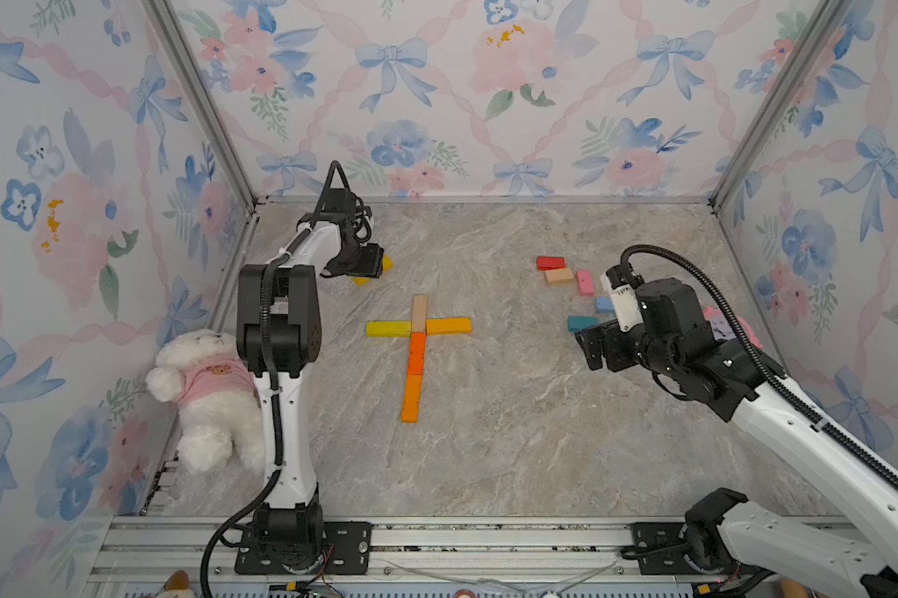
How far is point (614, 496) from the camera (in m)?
0.805
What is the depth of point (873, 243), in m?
0.804
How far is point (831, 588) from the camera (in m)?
0.504
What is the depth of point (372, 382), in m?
0.926
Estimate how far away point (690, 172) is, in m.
1.210
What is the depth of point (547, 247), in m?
1.134
